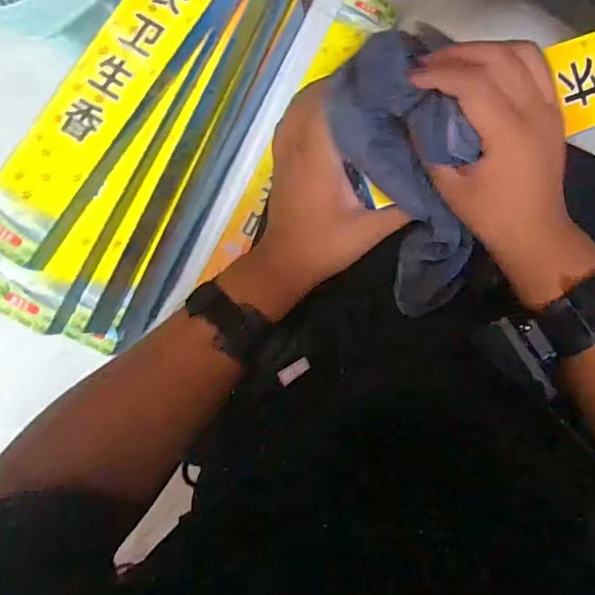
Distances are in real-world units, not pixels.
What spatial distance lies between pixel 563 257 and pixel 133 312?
469 mm

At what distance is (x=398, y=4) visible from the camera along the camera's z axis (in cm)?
65.2

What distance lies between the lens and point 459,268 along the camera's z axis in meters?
0.399

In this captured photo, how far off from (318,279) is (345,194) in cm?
6.7

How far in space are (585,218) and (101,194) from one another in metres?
0.527

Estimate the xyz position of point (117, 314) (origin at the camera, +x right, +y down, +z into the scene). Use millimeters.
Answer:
(-187, 12, 592)

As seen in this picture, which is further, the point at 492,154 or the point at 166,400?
the point at 166,400

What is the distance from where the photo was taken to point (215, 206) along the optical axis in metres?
0.689

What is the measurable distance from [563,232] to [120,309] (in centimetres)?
46.1

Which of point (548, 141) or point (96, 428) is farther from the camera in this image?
point (96, 428)

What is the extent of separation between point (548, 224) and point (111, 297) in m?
0.444

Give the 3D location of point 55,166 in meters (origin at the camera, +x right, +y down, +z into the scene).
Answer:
(-0.226, -0.131, 0.519)

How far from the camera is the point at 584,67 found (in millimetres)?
373

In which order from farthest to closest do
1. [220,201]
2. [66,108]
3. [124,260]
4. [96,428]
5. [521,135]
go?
1. [220,201]
2. [124,260]
3. [66,108]
4. [96,428]
5. [521,135]

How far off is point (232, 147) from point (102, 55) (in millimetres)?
193

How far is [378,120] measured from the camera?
1.141 feet

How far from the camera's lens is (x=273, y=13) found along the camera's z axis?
2.010 feet

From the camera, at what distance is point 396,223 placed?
37.9 cm

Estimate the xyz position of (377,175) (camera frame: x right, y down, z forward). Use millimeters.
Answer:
(61, -93, 364)

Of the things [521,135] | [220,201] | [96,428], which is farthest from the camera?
[220,201]

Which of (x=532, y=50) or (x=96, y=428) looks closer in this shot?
(x=532, y=50)

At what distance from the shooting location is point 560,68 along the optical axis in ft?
1.221

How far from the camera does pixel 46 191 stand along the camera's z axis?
20.34 inches
